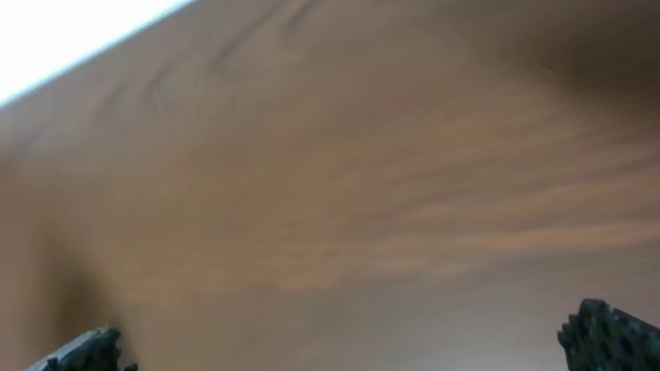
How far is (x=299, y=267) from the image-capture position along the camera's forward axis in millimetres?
383

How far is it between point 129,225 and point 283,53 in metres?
0.26

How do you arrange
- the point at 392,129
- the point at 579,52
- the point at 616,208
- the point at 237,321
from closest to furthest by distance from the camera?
the point at 616,208 < the point at 579,52 < the point at 392,129 < the point at 237,321

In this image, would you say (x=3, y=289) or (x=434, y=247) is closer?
(x=434, y=247)

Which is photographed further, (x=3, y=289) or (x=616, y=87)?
(x=3, y=289)

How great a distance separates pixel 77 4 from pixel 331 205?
42.4 cm

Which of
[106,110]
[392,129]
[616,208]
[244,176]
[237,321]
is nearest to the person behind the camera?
[616,208]

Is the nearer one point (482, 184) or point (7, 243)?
point (482, 184)

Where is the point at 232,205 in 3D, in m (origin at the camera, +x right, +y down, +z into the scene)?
(-0.094, 0.019, 0.434)

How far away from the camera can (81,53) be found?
629 millimetres

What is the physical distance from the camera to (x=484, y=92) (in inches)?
13.16

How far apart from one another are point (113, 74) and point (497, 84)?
475 millimetres

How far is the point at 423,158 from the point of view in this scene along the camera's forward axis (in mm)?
348

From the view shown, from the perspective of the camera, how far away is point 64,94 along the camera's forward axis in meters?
0.63

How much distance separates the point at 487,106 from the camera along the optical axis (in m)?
0.33

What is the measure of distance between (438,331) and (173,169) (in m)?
0.32

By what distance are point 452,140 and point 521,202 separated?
0.222 ft

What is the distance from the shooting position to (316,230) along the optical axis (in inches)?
15.04

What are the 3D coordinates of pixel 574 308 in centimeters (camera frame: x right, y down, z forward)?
(15.1, 7.7, 27.9)

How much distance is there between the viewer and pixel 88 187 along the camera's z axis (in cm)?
55.7

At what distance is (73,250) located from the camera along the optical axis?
21.61 inches

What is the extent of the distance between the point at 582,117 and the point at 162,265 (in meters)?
0.40

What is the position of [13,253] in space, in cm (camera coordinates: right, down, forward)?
(-44.0, 9.4, 61.8)
